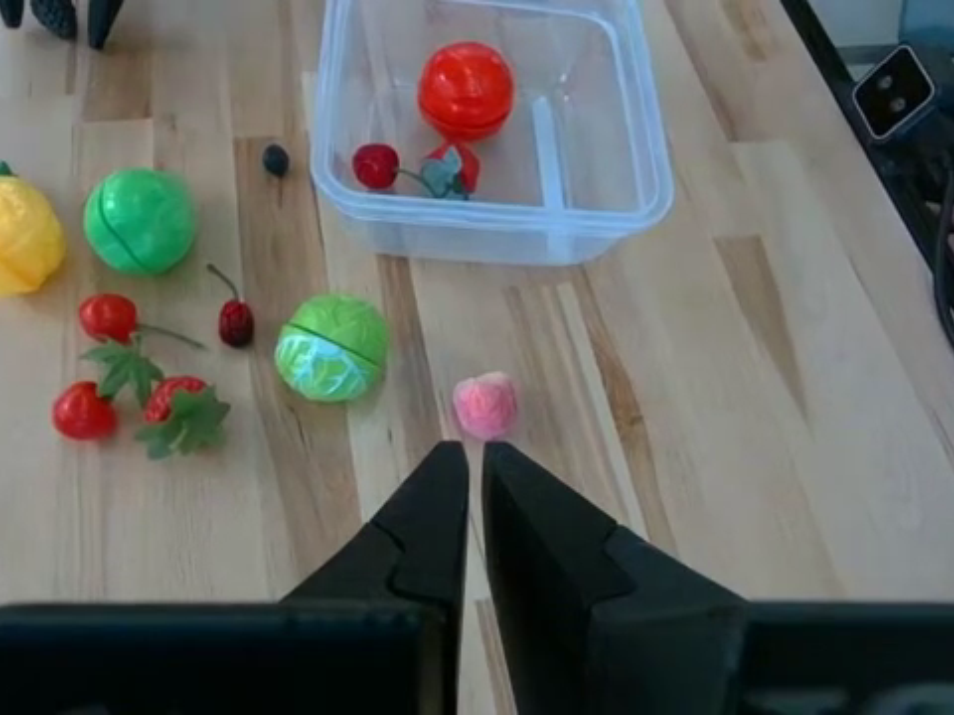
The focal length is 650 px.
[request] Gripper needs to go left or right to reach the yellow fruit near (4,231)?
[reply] left
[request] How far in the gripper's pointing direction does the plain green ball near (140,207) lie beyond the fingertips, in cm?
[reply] 21.0 cm
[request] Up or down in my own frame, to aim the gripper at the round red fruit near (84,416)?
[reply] down
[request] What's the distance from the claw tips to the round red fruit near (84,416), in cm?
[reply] 23.8 cm
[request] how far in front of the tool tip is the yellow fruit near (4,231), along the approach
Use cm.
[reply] 19.5 cm
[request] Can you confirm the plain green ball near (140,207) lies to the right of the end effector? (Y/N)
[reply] N
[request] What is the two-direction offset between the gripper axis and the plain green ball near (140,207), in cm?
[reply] 14.5 cm left, then 2.2 cm up
